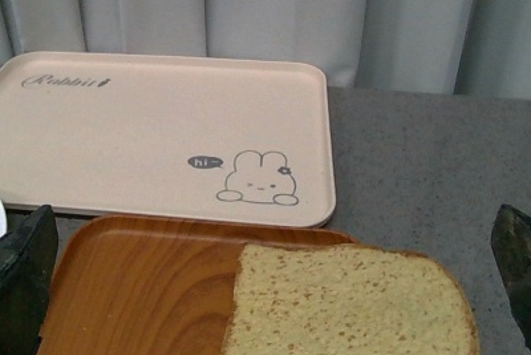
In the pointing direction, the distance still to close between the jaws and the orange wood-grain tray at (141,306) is 16.2 centimetres.
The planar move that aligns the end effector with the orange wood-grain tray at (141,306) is 6.2 centimetres to the left and 22.9 centimetres down.
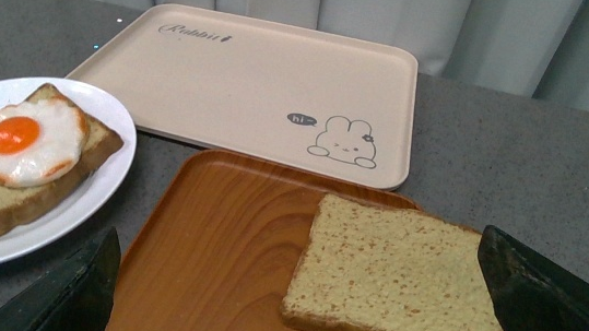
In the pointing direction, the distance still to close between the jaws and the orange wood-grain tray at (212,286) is 14.7 centimetres.
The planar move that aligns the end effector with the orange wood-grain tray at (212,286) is 4.1 centimetres to the left and 18.4 centimetres down.
